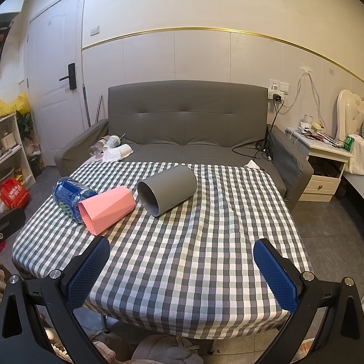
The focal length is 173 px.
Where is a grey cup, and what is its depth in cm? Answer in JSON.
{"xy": [168, 192], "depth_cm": 30.1}
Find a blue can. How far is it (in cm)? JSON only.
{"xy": [71, 193], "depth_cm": 27.6}
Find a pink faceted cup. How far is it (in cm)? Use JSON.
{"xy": [107, 206], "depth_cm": 27.0}
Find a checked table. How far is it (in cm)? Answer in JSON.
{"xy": [211, 252], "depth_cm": 25.5}
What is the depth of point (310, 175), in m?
0.663
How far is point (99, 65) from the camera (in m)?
1.026
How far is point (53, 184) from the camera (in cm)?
135.7
